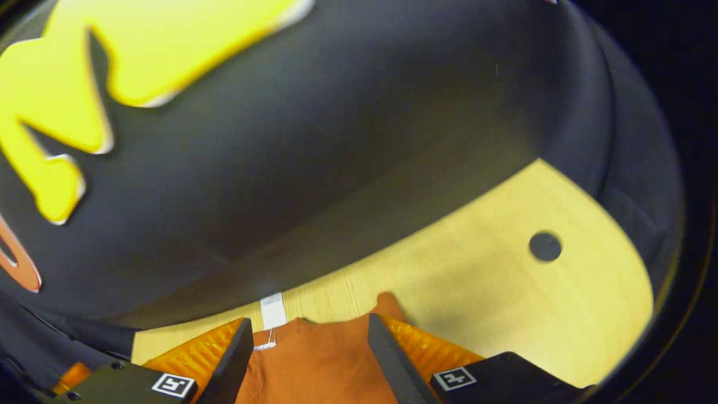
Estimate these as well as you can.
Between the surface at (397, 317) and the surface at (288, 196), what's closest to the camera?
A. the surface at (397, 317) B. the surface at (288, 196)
B. the surface at (288, 196)
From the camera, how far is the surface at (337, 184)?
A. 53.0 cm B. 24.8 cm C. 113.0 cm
B. 24.8 cm
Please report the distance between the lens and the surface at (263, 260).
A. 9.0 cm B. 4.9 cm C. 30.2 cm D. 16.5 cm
C. 30.2 cm
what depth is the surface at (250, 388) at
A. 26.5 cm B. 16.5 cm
A. 26.5 cm
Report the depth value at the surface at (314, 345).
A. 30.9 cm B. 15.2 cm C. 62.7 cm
A. 30.9 cm
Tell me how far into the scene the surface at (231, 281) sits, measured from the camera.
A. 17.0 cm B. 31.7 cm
B. 31.7 cm
